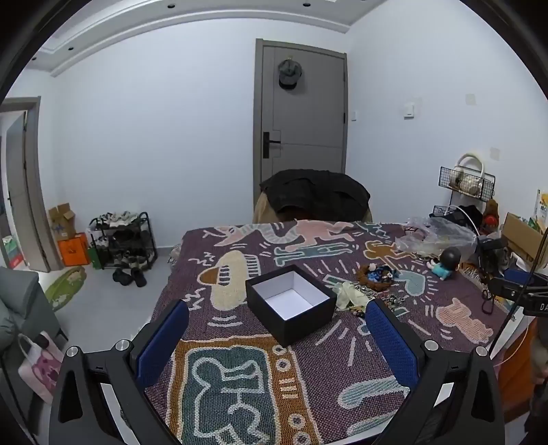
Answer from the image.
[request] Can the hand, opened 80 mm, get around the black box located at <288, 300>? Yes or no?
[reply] No.
